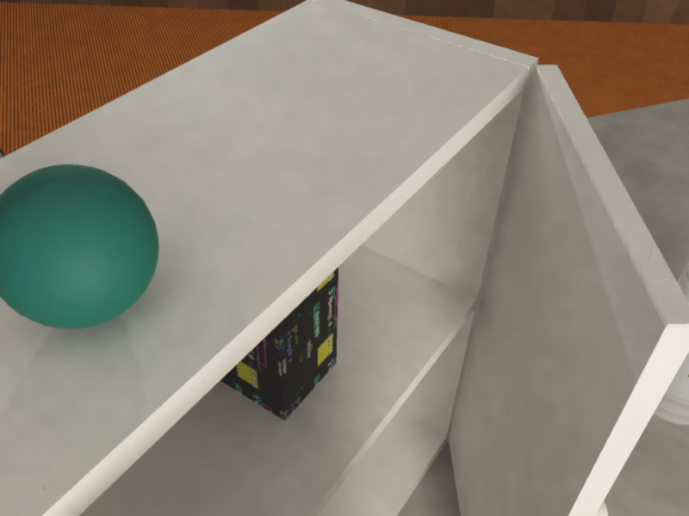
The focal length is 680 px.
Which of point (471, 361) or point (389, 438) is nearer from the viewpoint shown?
point (471, 361)

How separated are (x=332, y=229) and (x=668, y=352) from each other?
0.467ft

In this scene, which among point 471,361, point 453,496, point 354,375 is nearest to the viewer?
point 354,375

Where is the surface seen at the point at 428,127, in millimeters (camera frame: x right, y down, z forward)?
(43, -68, 350)

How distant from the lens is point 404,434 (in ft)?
2.21

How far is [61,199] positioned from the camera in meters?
0.21

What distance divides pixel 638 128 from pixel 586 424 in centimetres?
94.1

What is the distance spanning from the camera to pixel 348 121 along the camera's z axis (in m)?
0.35

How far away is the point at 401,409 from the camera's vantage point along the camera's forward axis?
27.14 inches

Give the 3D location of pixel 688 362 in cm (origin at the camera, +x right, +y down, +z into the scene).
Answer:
(33.1, 10.1, 65.2)

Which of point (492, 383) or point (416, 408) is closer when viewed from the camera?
point (492, 383)

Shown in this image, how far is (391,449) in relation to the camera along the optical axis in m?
0.66

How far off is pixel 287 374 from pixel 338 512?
0.25 m

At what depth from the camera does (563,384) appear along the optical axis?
359 millimetres

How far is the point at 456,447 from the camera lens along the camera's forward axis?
25.24 inches

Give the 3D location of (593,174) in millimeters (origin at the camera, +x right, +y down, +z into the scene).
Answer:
(119, -40, 323)

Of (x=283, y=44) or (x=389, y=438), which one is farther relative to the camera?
(x=389, y=438)

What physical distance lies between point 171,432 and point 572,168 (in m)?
0.29

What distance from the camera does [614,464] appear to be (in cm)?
31.9

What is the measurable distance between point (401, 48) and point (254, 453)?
27.1 cm

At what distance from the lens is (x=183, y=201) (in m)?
0.30

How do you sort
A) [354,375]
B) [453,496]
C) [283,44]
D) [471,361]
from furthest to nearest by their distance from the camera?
1. [453,496]
2. [471,361]
3. [354,375]
4. [283,44]

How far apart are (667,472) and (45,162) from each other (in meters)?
0.63
